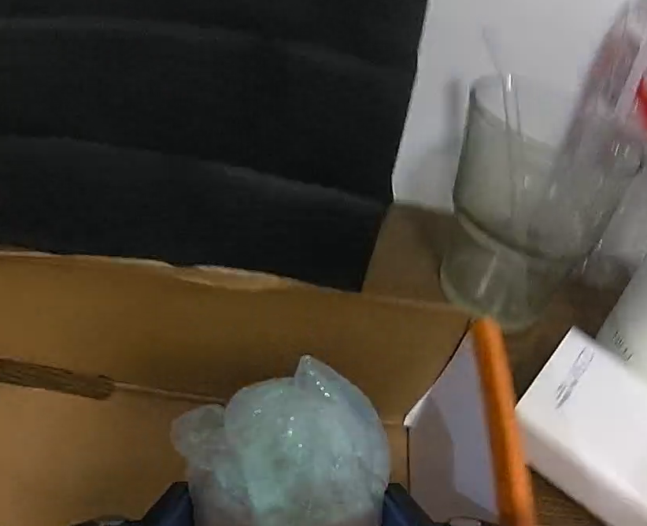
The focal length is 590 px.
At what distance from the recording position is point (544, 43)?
297 mm

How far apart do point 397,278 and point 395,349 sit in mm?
111

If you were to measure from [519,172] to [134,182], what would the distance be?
6.75 inches

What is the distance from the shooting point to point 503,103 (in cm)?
27.2

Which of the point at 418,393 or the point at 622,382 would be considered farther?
the point at 622,382

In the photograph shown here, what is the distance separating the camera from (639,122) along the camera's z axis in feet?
0.862

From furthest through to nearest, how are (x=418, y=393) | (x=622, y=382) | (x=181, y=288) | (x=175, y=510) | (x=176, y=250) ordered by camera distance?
(x=176, y=250) > (x=622, y=382) > (x=418, y=393) > (x=181, y=288) > (x=175, y=510)

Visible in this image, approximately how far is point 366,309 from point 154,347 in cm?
7.9

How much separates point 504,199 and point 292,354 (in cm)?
11.6

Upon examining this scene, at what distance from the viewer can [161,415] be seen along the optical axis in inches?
8.58

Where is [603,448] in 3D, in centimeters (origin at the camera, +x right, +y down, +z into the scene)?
(11.4, 7.0, 20.8)

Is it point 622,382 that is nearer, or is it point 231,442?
point 231,442

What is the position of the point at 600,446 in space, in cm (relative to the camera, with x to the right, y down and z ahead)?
(11.3, 7.0, 20.8)

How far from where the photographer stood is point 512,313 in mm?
276

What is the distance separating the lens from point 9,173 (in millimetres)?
267

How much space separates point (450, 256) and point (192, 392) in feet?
0.480

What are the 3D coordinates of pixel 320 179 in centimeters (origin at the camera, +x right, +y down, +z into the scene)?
(-0.1, -3.6, 24.6)

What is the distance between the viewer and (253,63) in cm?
22.1

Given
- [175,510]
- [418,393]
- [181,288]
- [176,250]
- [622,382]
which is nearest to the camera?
[175,510]

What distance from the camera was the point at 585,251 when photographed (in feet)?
0.824

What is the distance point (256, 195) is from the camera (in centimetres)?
25.6

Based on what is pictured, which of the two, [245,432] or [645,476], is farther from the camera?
[645,476]

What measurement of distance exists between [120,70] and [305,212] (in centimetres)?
10.2
